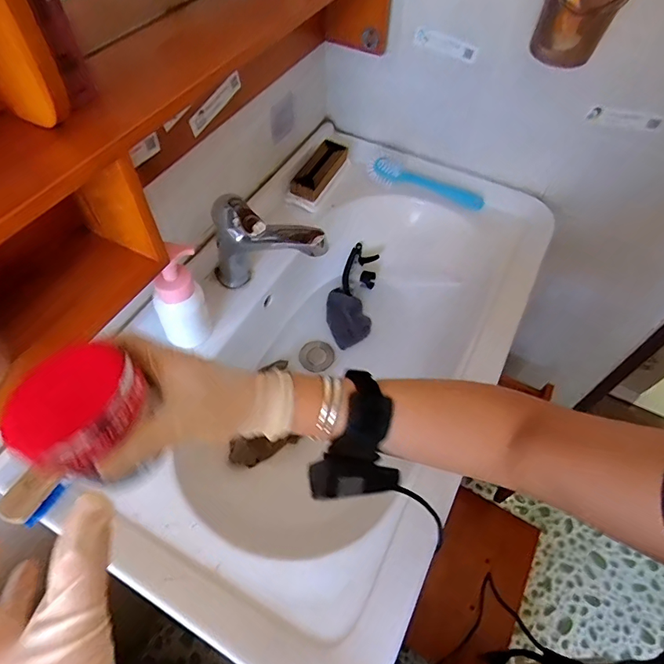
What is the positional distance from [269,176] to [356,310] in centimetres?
27.3

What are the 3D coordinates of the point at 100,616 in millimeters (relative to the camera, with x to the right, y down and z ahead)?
(-93, 115, 182)

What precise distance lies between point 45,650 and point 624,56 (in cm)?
68.6

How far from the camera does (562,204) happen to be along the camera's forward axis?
91.5 centimetres

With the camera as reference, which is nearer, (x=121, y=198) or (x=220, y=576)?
(x=121, y=198)

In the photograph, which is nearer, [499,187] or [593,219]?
[499,187]

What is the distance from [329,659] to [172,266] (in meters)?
0.450

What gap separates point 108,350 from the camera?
0.296m

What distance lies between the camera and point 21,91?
0.323 metres

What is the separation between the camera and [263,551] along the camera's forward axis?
51.7cm

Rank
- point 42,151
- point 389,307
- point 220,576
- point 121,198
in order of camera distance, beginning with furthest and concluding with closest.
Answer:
point 389,307 > point 220,576 > point 121,198 > point 42,151

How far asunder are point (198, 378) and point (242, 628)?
11.35 inches

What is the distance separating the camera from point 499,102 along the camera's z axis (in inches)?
29.09

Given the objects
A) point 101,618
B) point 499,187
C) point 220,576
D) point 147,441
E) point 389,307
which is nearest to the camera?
point 101,618

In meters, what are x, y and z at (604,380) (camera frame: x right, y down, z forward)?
(0.636, 0.113, 1.063)

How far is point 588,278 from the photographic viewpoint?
3.558ft

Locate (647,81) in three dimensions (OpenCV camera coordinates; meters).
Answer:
(0.376, -0.298, 0.540)

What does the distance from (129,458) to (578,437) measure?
30.2 cm

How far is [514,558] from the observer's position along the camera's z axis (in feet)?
3.024

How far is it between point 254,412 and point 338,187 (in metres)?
0.578

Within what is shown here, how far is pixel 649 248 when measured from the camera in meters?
0.931

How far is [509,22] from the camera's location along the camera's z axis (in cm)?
59.9

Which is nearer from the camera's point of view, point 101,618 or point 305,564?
point 101,618
